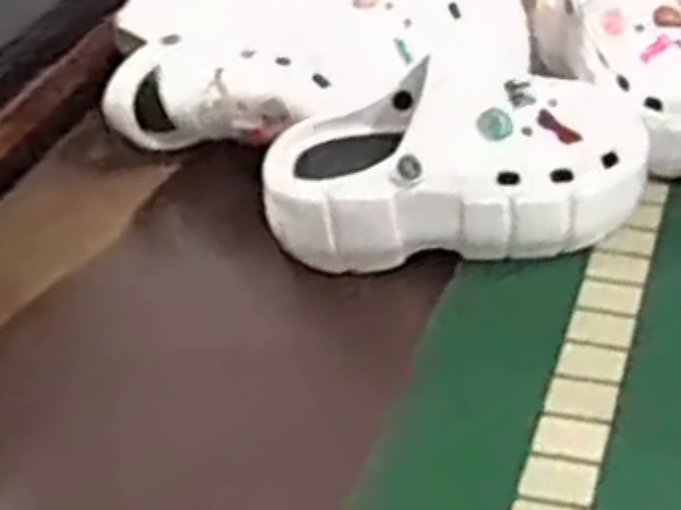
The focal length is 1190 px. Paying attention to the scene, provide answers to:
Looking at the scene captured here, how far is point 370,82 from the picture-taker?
0.823 m

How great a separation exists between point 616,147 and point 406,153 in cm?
14.4

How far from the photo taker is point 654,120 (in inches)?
32.09

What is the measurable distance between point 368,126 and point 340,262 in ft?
0.302

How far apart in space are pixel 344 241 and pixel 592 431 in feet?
0.683

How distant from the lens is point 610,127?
2.564 feet

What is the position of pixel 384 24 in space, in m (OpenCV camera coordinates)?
(0.033, -0.168, 0.872)

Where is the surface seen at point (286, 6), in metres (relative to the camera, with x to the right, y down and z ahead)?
(-0.037, -0.183, 0.895)

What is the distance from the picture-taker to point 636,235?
0.792 metres

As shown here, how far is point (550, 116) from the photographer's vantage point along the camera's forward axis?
77.0 cm

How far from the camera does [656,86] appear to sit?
82.2cm

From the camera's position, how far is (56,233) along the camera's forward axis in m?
0.841

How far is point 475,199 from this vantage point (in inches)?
29.50

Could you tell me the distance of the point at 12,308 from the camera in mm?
794

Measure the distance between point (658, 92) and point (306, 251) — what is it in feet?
0.887

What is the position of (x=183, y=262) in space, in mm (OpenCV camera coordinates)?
(-97, 3, 829)
